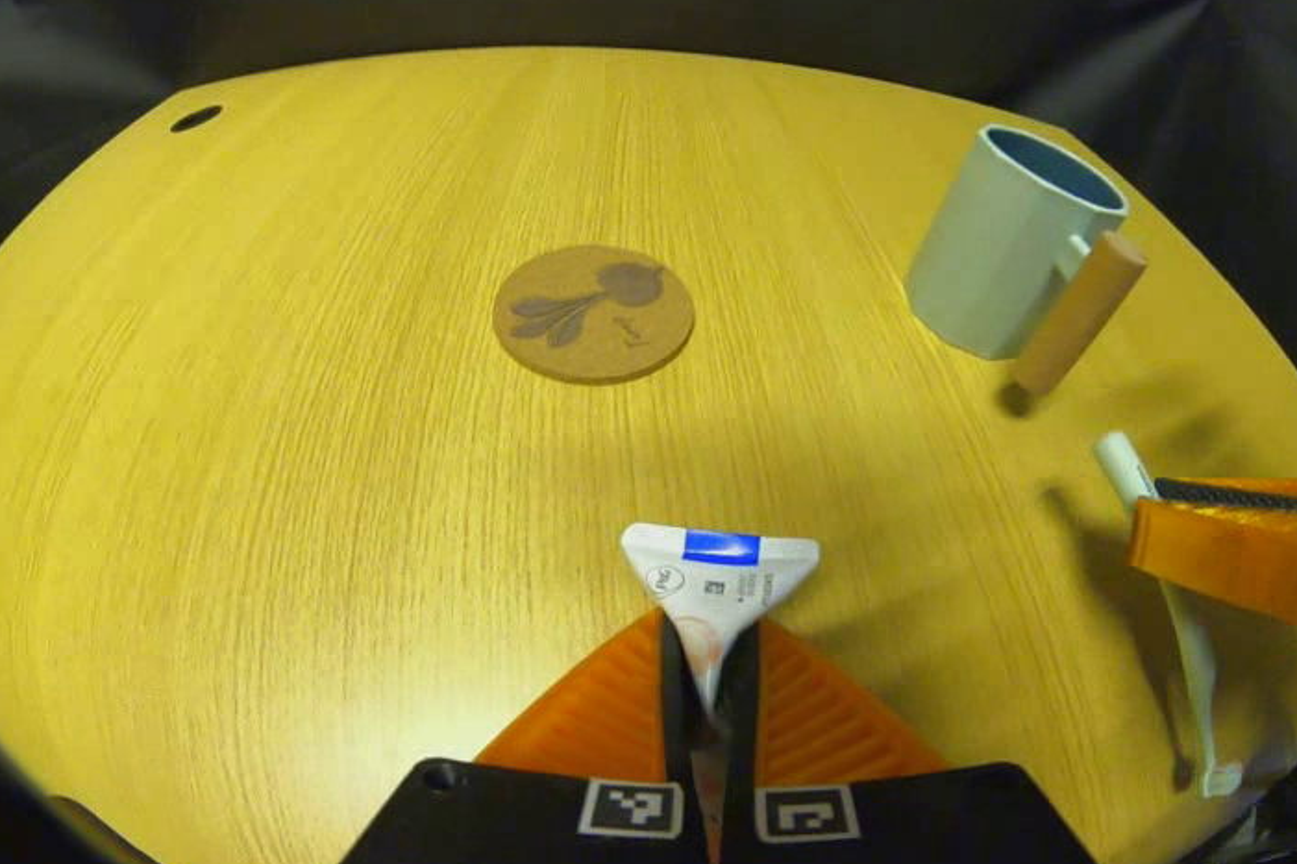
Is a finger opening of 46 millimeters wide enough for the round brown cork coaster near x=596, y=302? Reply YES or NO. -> NO.
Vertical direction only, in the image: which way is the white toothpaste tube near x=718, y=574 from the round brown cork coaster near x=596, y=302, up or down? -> Down.
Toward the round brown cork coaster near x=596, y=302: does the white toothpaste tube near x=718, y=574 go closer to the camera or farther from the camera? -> Farther.
